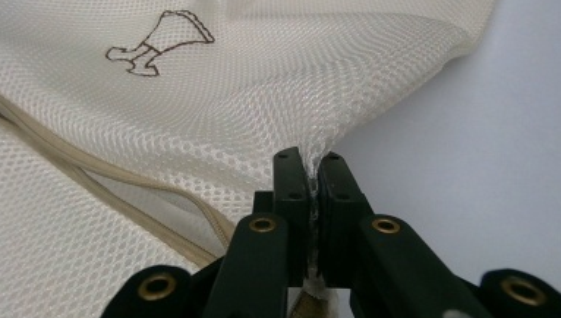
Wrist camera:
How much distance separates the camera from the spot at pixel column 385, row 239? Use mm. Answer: ~65 millimeters
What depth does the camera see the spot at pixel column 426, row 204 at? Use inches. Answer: ~6.9 inches
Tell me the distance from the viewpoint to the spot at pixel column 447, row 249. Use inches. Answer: ~6.4 inches
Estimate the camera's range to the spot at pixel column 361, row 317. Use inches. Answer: ~2.8 inches
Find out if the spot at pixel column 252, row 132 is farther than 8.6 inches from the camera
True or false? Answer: false
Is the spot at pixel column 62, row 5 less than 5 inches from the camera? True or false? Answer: false
